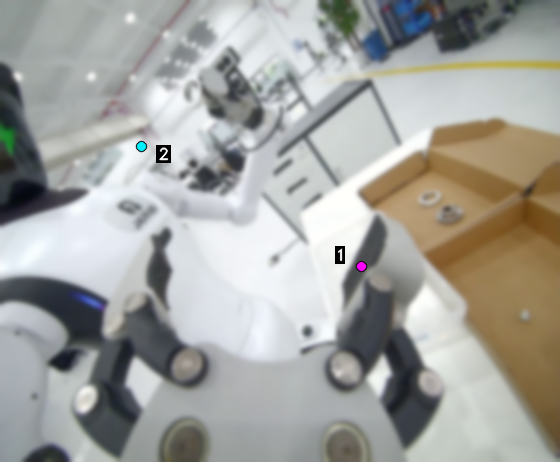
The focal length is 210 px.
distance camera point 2 ~5.71 m.
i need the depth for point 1 ~0.09 m.
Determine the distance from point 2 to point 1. ~7.00 m.
